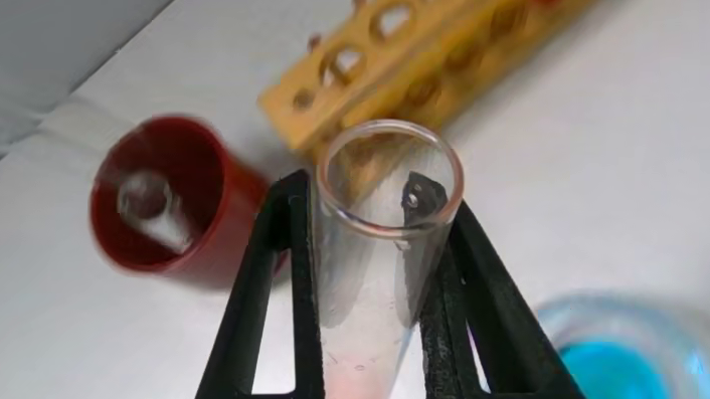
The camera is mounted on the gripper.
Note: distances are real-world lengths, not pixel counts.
spatial distance the point at (232, 207) to the point at (584, 32):
8.3 in
range the dish at (624, 393) to the point at (292, 140):
7.4 in
lens-to-point at (584, 32) distance:
14.1 in
